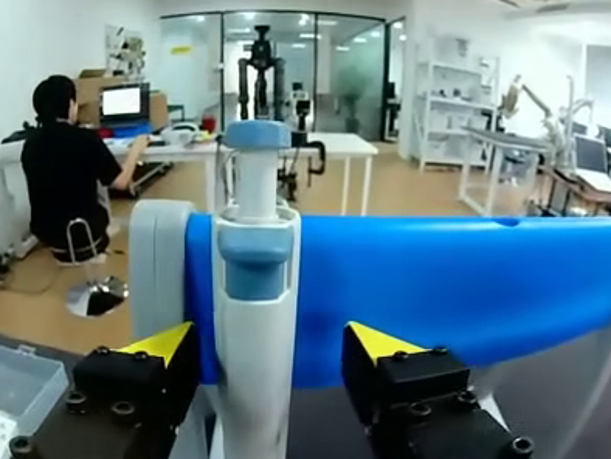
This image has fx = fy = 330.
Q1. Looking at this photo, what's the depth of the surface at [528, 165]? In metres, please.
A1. 3.682 m

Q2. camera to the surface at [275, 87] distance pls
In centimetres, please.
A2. 276.4 cm

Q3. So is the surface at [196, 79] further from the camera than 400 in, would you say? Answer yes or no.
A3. No

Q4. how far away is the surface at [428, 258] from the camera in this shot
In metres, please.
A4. 0.119 m

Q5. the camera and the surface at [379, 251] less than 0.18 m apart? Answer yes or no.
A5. Yes

